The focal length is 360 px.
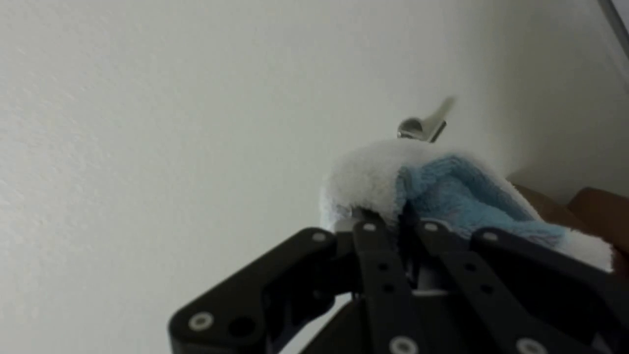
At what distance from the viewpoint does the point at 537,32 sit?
669mm

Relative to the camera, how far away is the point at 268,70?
53.0 centimetres

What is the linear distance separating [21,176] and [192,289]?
28.9 cm

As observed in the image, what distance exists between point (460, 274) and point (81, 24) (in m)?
0.506

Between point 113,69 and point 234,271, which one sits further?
point 234,271

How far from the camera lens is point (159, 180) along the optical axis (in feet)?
1.737

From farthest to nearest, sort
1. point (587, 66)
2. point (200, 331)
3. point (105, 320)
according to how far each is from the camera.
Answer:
point (587, 66)
point (105, 320)
point (200, 331)

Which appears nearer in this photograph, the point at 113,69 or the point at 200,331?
the point at 200,331

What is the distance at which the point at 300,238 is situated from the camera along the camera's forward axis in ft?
0.393

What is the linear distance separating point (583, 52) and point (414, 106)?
1.292 feet

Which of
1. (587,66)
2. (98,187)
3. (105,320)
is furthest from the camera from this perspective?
(587,66)

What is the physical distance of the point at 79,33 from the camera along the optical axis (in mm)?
432

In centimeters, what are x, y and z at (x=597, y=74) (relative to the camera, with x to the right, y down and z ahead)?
(58.2, -21.4, 74.9)

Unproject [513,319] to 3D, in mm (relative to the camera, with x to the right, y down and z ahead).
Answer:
(42, 30, 77)

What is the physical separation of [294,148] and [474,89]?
1.154 ft

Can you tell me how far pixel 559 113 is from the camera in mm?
746

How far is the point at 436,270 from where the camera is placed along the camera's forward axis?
0.110m

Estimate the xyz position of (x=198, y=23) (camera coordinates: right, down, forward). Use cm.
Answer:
(-15.6, -20.4, 47.5)

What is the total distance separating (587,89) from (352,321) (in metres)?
0.895

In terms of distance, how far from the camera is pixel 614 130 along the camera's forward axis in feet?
2.679

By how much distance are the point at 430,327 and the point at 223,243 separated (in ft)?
1.782

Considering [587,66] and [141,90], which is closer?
[141,90]

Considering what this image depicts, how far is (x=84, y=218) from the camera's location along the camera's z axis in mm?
510
